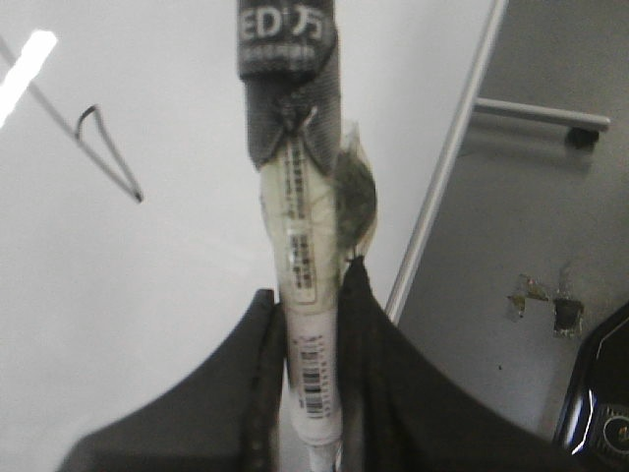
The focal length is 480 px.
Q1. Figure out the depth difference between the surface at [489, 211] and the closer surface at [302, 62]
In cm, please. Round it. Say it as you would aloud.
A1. One hundred centimetres.

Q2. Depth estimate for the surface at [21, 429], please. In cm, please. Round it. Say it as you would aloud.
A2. Twenty-five centimetres.

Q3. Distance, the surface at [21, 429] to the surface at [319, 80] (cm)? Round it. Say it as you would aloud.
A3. Twenty-six centimetres.

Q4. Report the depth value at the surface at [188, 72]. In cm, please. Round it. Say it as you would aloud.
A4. Twenty-nine centimetres.

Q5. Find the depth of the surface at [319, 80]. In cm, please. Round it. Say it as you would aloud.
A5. Nine centimetres.

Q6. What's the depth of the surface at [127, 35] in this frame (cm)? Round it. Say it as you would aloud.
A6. Twenty-seven centimetres.

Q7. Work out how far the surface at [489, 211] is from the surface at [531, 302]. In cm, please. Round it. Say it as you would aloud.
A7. Twenty-two centimetres.

